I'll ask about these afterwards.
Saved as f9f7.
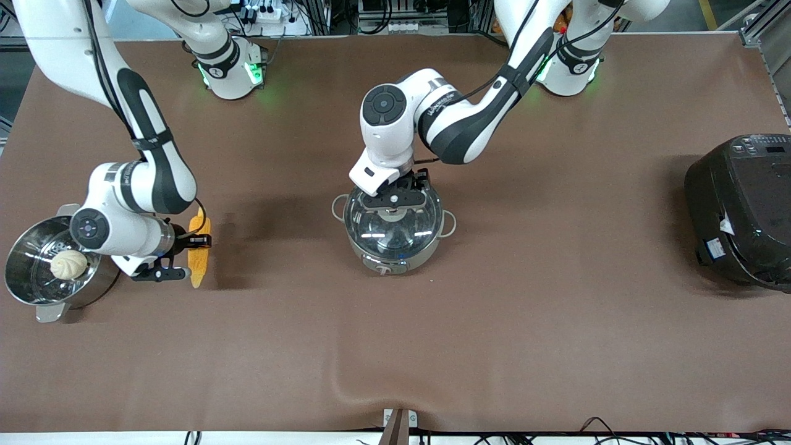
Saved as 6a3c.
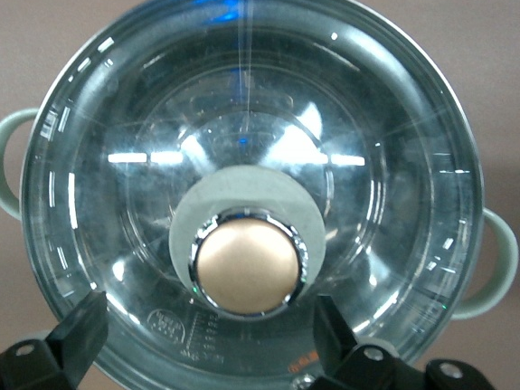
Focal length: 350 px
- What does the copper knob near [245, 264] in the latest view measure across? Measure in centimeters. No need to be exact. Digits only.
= 4
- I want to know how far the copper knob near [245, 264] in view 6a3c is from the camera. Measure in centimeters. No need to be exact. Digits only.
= 13
